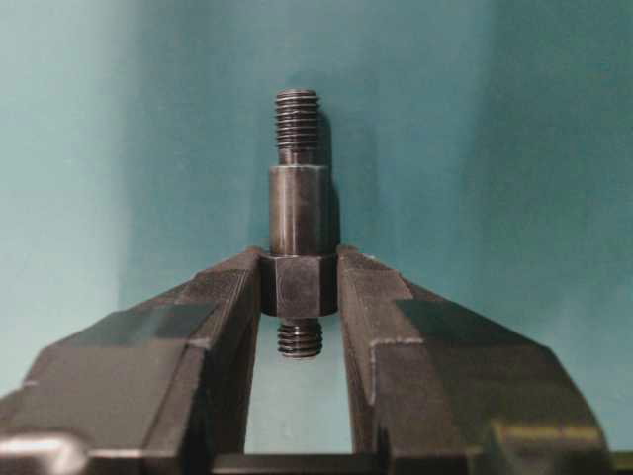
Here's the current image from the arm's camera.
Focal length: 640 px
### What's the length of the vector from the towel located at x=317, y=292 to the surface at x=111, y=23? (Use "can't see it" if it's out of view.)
can't see it

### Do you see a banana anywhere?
no

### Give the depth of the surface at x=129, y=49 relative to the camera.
It's about 16.1 cm away.

